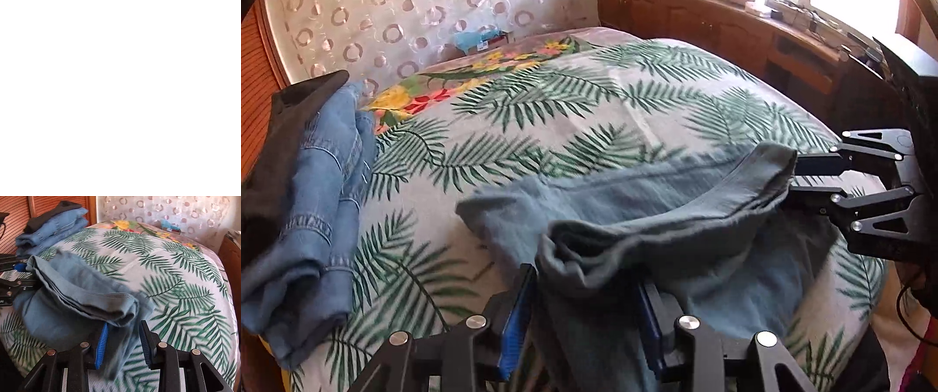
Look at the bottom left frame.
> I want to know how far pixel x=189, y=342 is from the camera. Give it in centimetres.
12.8 centimetres.
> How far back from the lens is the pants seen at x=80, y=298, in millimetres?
About 137 millimetres from the camera.
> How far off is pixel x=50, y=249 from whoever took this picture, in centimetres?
Depth: 30.0 centimetres.
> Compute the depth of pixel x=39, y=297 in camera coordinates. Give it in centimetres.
I'd say 14.5 centimetres.
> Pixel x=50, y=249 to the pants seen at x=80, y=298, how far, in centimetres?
They're about 28.0 centimetres apart.
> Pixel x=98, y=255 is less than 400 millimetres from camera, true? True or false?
True.
